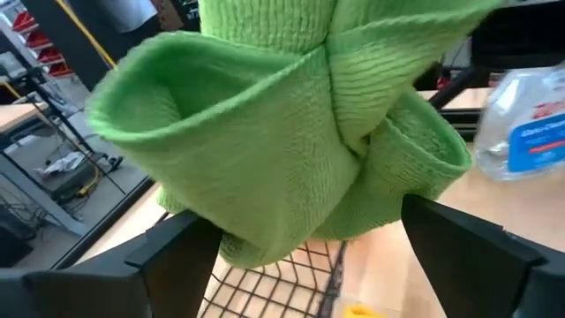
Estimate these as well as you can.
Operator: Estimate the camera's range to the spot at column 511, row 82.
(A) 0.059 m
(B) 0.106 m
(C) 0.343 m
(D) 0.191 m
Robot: C
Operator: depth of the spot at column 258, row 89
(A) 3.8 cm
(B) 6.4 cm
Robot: B
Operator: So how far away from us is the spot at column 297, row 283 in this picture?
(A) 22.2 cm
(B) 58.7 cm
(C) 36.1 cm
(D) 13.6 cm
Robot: C
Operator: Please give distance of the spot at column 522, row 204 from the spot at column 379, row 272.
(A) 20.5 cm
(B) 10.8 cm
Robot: A
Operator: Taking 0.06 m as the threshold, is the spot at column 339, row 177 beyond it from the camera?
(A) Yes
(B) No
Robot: A
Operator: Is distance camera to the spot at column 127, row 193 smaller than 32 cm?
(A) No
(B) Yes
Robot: A
